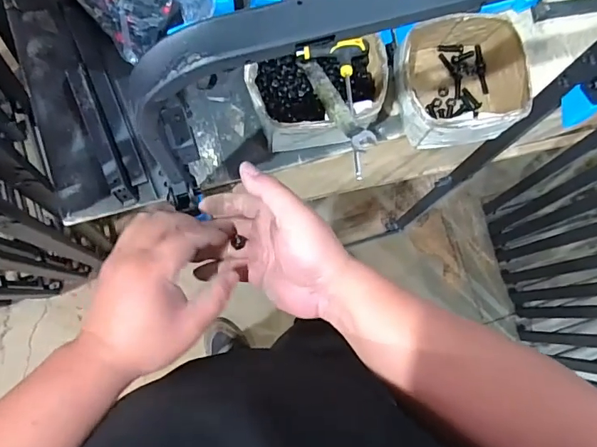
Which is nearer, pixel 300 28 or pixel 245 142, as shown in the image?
pixel 300 28

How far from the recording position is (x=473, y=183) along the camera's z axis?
141.6 cm

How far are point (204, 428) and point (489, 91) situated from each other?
0.561 metres

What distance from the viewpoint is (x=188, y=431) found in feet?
0.953

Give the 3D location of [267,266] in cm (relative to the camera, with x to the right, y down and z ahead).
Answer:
(-2.8, 3.9, 42.2)

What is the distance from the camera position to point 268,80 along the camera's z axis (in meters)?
0.575

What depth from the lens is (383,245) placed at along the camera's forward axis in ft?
4.258

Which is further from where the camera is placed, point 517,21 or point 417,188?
point 417,188

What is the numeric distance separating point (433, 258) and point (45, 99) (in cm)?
110.2

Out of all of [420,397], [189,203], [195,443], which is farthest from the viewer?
[189,203]

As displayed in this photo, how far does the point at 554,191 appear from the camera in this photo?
1111 millimetres

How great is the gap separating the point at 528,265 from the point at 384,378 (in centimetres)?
114.6

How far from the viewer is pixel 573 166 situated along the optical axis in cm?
103.2

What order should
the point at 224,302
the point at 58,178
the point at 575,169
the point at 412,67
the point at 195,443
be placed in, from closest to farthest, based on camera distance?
the point at 195,443 → the point at 224,302 → the point at 58,178 → the point at 412,67 → the point at 575,169

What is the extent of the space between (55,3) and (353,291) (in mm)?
521

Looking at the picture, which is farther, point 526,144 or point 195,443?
point 526,144

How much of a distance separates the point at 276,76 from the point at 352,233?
0.822 m

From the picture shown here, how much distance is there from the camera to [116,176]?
0.554 metres

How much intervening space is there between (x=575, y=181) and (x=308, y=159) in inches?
29.92

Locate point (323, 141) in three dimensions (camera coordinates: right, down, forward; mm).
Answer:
(32, -104, 583)

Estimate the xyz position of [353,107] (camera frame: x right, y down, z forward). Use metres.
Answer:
(0.064, -0.135, 0.537)

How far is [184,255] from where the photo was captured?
14.62 inches

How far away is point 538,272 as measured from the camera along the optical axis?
1.341m
